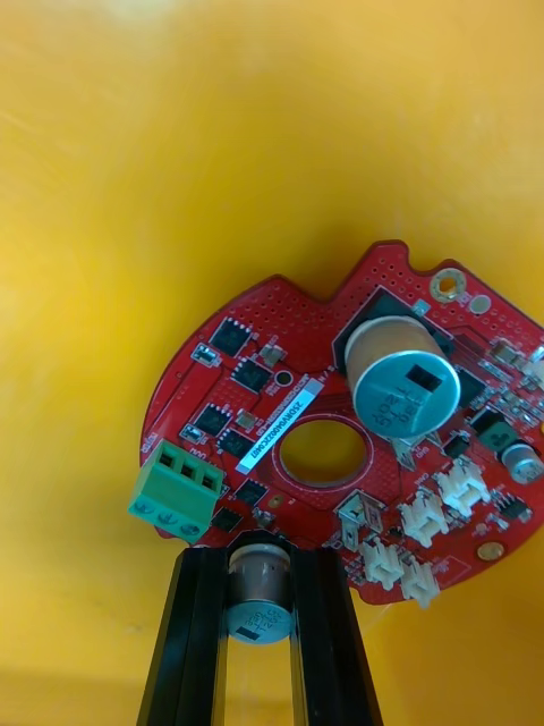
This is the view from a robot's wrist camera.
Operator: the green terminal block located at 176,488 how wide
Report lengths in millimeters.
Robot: The real width of the green terminal block located at 176,488 is roughly 16 millimeters.
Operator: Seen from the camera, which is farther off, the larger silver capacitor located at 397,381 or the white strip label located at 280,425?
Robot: Of the larger silver capacitor located at 397,381 and the white strip label located at 280,425, the more distant from the viewpoint is the white strip label.
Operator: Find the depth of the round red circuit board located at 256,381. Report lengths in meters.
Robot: Seen from the camera, the round red circuit board located at 256,381 lies at a depth of 0.087 meters.
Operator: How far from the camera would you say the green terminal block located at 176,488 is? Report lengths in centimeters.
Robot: The z-distance from the camera to the green terminal block located at 176,488 is 8.7 centimeters.
